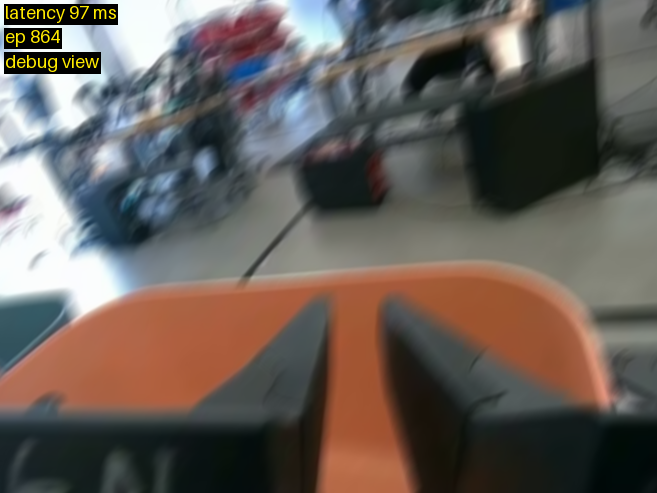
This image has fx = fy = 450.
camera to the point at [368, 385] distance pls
About 0.23m

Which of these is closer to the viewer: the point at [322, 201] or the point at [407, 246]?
The point at [407, 246]

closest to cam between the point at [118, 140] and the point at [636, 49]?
The point at [118, 140]

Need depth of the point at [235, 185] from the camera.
About 3.86m

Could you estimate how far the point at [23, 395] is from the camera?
About 0.24m

